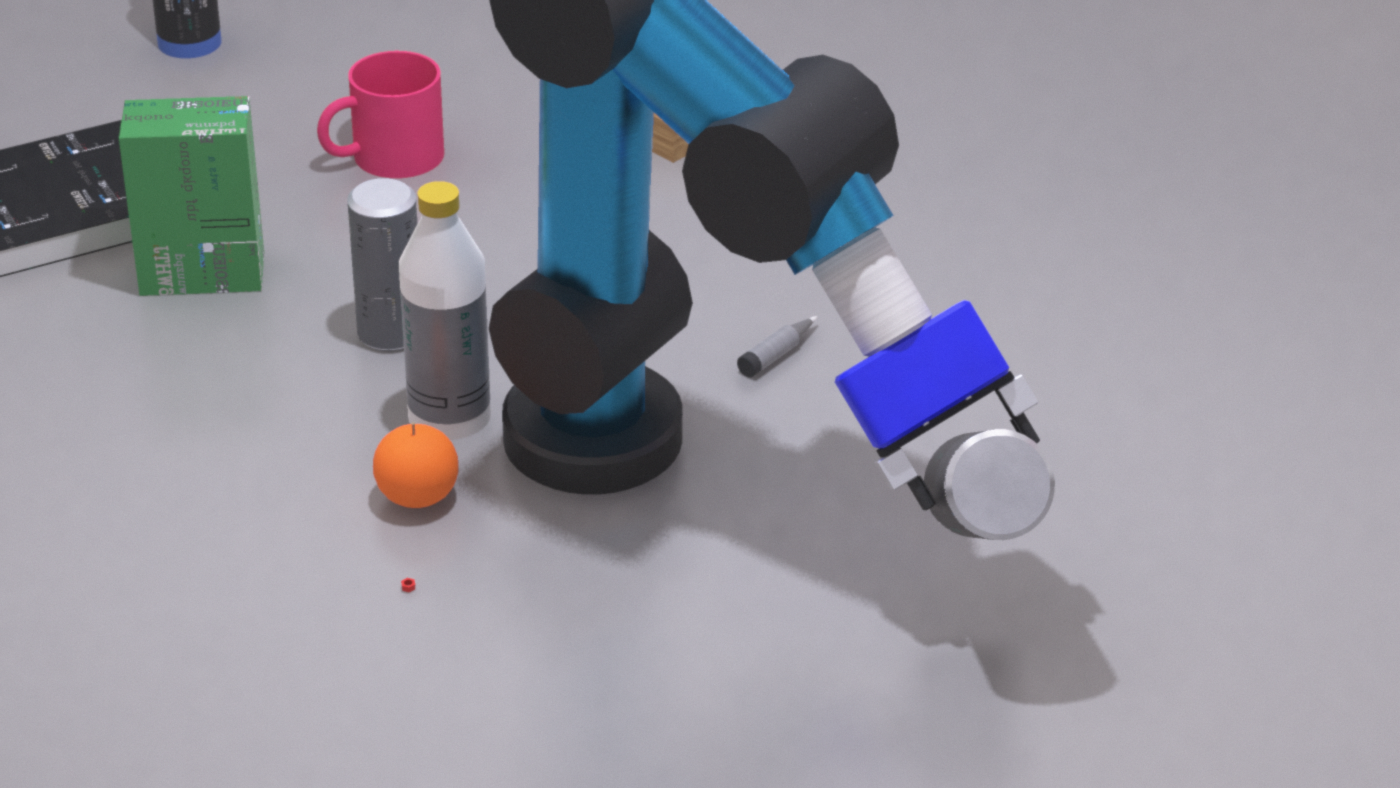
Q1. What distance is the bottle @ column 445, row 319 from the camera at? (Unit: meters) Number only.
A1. 2.07

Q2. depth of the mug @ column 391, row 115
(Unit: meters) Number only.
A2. 2.39

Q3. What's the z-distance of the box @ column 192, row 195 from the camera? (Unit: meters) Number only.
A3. 2.23

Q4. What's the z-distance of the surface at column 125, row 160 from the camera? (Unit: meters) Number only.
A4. 2.20

